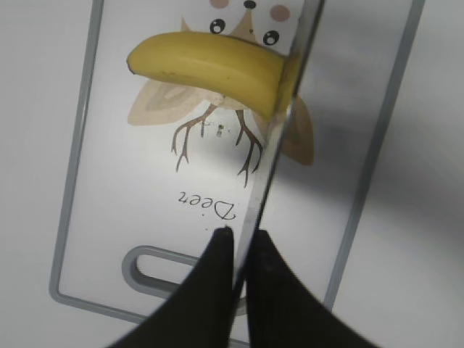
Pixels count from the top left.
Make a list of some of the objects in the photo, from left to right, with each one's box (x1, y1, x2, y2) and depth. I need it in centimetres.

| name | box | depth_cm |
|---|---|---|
| white cutting board | [59, 0, 410, 315] | 27.3 |
| yellow banana | [128, 32, 284, 121] | 22.0 |

